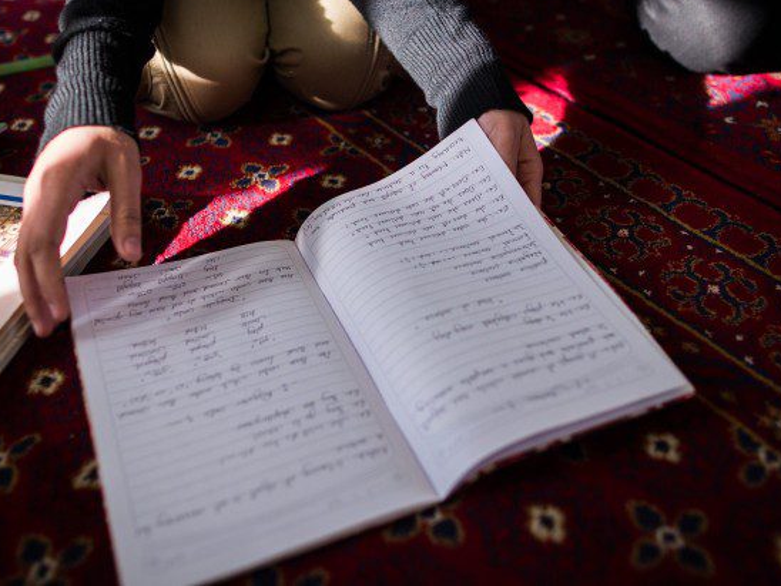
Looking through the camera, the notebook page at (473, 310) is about 449 mm away.
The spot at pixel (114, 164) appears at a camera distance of 478 mm.
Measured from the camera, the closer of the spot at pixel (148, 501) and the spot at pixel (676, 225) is the spot at pixel (148, 501).
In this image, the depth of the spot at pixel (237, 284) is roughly 500 mm.
